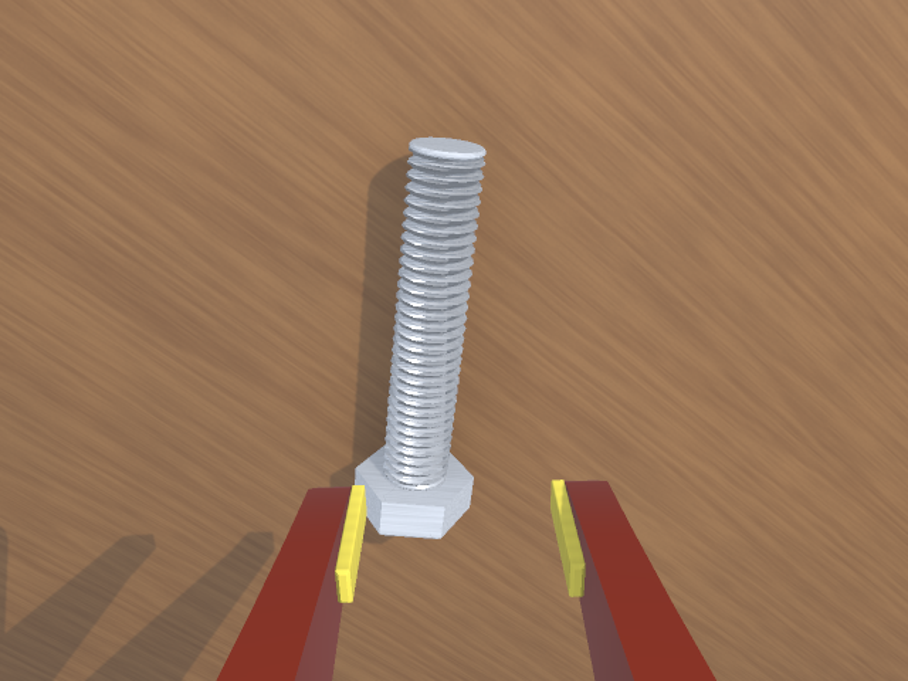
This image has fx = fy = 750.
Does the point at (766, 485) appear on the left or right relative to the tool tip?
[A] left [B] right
[B] right
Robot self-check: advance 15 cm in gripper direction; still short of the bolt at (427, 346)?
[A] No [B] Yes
[A] No
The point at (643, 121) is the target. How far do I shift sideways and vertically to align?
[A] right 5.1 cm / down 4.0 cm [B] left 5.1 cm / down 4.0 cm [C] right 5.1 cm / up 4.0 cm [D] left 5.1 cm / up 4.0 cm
[C] right 5.1 cm / up 4.0 cm
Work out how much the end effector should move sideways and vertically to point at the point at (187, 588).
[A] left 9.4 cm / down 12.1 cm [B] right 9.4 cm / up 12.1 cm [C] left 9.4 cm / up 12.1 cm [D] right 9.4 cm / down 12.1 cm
[A] left 9.4 cm / down 12.1 cm
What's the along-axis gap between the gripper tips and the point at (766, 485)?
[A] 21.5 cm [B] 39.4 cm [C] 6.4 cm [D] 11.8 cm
[D] 11.8 cm
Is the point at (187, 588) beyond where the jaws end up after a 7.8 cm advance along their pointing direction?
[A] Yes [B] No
[A] Yes
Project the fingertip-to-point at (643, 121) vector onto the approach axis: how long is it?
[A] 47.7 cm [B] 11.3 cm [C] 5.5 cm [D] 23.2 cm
[B] 11.3 cm
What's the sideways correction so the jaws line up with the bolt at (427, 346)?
left 0.7 cm
